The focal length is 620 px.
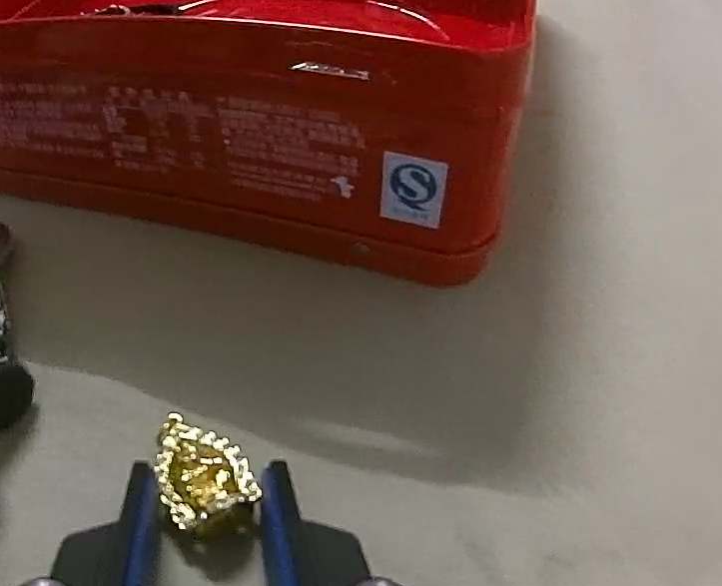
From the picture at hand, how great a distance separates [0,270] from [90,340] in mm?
45

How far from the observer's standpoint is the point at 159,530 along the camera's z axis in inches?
4.34

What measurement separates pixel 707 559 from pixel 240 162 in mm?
150

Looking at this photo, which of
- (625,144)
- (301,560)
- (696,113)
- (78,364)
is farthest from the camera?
(696,113)

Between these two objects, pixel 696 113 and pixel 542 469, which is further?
pixel 696 113

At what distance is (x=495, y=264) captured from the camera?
17.1 cm

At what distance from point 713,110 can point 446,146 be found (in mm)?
202

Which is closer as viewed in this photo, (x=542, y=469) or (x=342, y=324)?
(x=542, y=469)

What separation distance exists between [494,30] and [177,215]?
18.8 cm

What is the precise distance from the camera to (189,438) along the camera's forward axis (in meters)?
0.125

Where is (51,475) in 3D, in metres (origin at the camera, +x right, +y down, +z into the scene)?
(-0.068, 0.041, 0.121)

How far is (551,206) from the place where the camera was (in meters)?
0.189

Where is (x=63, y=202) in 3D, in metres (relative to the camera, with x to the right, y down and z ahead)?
(-0.094, -0.031, 0.179)

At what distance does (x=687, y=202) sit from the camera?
199 mm

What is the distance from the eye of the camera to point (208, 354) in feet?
0.478

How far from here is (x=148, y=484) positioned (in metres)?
0.109

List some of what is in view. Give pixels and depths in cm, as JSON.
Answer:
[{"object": "beige tablecloth", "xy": [707, 479], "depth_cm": 13.0}, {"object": "gold pendant", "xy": [205, 486], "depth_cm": 11.6}]

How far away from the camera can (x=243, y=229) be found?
16.7cm
